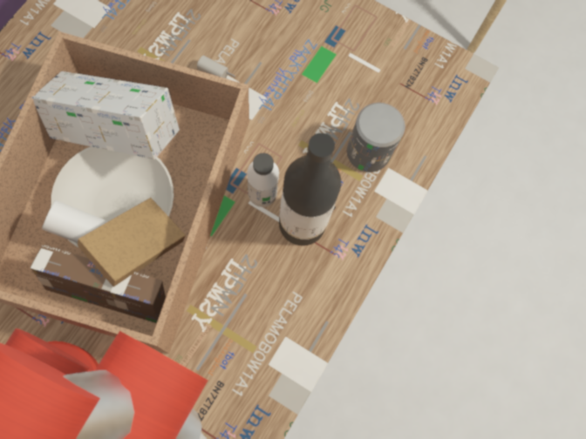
the cylinder at (70, 221) z distance from camera (meters): 0.860
camera range to the can at (375, 137) (meters): 0.903
depth reading for the bottle at (310, 192) (meters): 0.762
pixel (85, 361) to the cylinder at (70, 221) dist (meters): 0.199
depth to the box at (96, 287) (meters): 0.830
pixel (64, 434) z distance from camera (meters): 0.484
pixel (85, 361) depth from viewpoint (meters): 0.855
